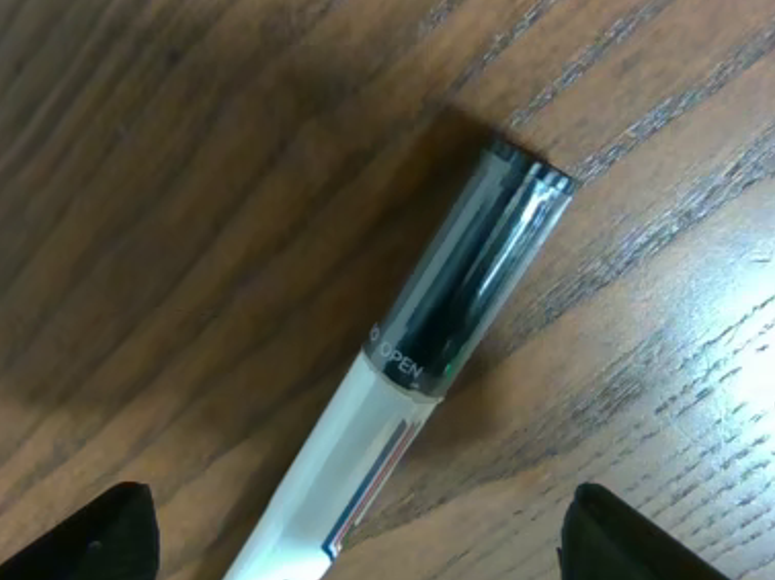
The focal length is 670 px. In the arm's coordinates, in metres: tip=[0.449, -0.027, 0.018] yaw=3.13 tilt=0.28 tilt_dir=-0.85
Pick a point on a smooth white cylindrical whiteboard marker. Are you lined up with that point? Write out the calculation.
Smooth white cylindrical whiteboard marker: at (515, 197)
Where the gripper would land: (361, 474)
Offset right in the picture ~ 0.021 m
Offset up in the picture ~ 0.045 m
Picture right, in the arm's axes = (cos(yaw), sin(yaw)) = (cos(3.13), sin(3.13)) = (-1.000, 0.012)
Picture up, in the arm's axes = (-sin(yaw), cos(yaw)) = (-0.012, -1.000)
Move = offset right * picture right + offset up * picture up = 0.021 * (-1.000, 0.012) + 0.045 * (-0.012, -1.000) = (-0.022, -0.045) m
New position = tip + move = (0.449, -0.027) + (-0.022, -0.045) = (0.427, -0.072) m
Length of the move = sqrt((-0.022)**2 + (-0.045)**2) = 0.050 m
Lined up (within 0.02 m)? 0.050 >= 0.02, so no
